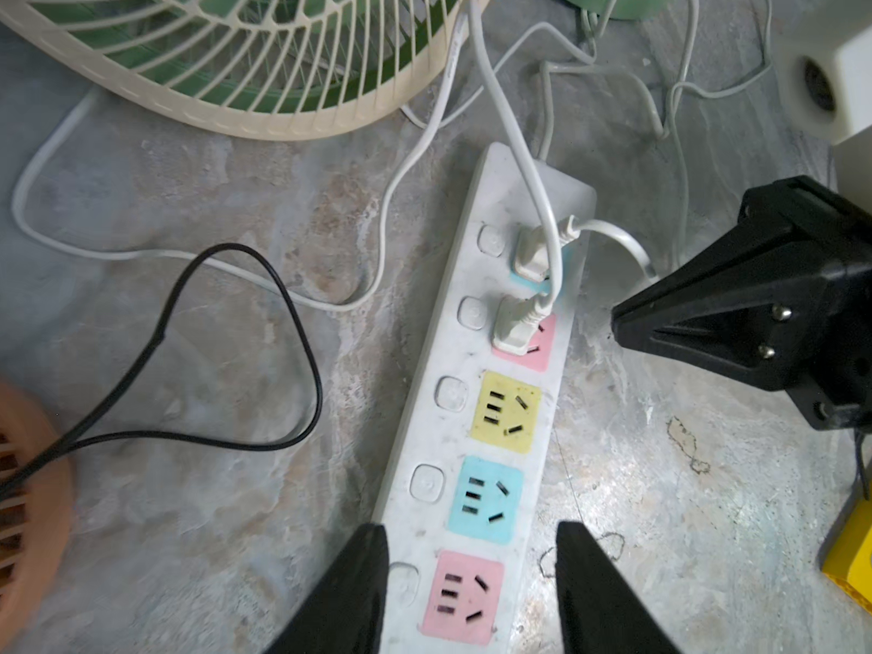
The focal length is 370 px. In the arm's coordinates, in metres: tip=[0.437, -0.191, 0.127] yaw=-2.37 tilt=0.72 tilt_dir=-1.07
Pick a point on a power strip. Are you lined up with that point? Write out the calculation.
Power strip: at (468, 457)
Spot straight below the gripper: (431, 482)
Offset right in the picture ≈ 0.018 m
Offset up in the picture ≈ 0.011 m
Picture right, in the arm's axes = (cos(yaw), sin(yaw)) = (cos(-2.37), sin(-2.37)) = (-0.717, -0.697)
Picture up, in the arm's axes = (-sin(yaw), cos(yaw)) = (0.697, -0.717)
Move = offset right · picture right + offset up · picture up = 0.018 · (-0.717, -0.697) + 0.011 · (0.697, -0.717) = (-0.005, -0.020) m
Target = tip + move = (0.437, -0.191) + (-0.005, -0.020) = (0.432, -0.211) m
Distance to move = √((-0.005)² + (-0.020)²) = 0.021 m
Lined up (within 0.02 m)? 0.021 ≥ 0.02, so no
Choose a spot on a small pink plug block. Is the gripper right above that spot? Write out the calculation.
Small pink plug block: at (468, 577)
Spot straight below the gripper: (431, 482)
Offset right in the picture ≈ 0.019 m
Offset up in the picture ≈ -0.041 m
Picture right, in the arm's axes = (cos(yaw), sin(yaw)) = (cos(-2.37), sin(-2.37)) = (-0.717, -0.697)
Picture up, in the arm's axes = (-sin(yaw), cos(yaw)) = (0.697, -0.717)
Move = offset right · picture right + offset up · picture up = 0.019 · (-0.717, -0.697) + (-0.041) · (0.697, -0.717) = (-0.042, 0.016) m
Target = tip + move = (0.437, -0.191) + (-0.042, 0.016) = (0.395, -0.175) m
Distance to move = √((-0.042)² + 0.016²) = 0.045 m
Lined up (within 0.02 m)? 0.045 ≥ 0.02, so no
